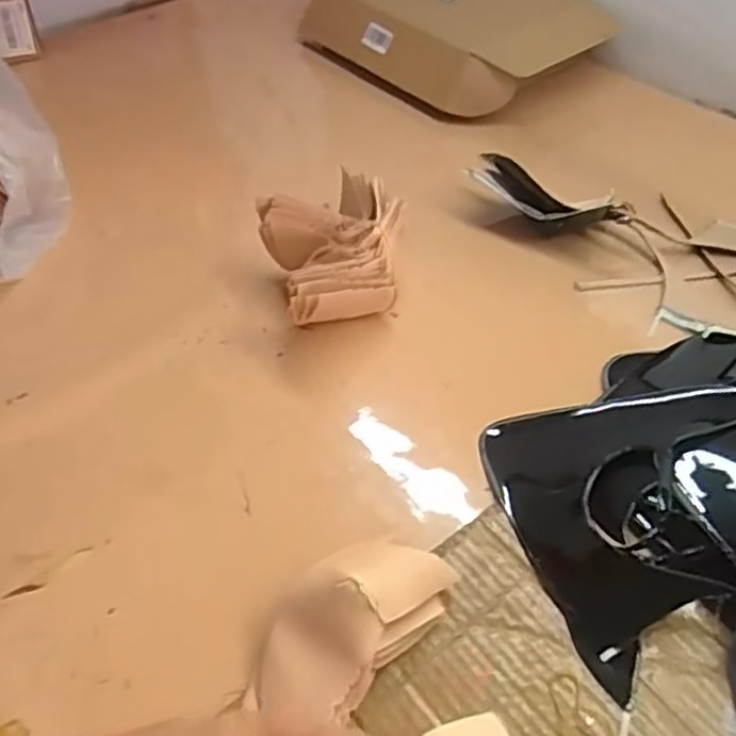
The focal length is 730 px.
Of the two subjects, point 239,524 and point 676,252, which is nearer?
point 239,524

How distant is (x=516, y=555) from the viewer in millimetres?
517

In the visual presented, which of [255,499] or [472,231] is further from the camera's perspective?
[472,231]

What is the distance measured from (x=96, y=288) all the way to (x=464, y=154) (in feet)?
1.525

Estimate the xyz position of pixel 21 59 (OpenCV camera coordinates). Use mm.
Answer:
(-503, -451, 1049)

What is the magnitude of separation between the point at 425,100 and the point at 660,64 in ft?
1.167

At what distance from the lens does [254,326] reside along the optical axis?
68.2 centimetres

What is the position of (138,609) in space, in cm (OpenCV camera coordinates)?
(-14.9, 15.6, 49.8)

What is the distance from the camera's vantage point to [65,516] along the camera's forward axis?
21.37 inches

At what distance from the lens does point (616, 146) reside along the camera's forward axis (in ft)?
3.319

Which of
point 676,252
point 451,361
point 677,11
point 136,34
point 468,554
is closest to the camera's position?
point 468,554

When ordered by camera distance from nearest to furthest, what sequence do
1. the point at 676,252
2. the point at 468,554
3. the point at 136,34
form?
the point at 468,554 → the point at 676,252 → the point at 136,34

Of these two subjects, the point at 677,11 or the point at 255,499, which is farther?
the point at 677,11

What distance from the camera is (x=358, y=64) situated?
3.408 feet

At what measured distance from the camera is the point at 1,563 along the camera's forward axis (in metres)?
0.518

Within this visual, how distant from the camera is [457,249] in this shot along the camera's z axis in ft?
2.576

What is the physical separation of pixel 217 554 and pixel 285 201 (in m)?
0.314

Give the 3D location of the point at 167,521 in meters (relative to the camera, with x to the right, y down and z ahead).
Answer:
(-0.143, 0.109, 0.543)

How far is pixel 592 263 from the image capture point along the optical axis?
748 mm

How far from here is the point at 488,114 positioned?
3.095 ft

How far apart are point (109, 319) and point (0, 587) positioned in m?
0.268

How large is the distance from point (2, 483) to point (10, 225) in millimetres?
292

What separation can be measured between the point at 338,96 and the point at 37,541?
783 mm
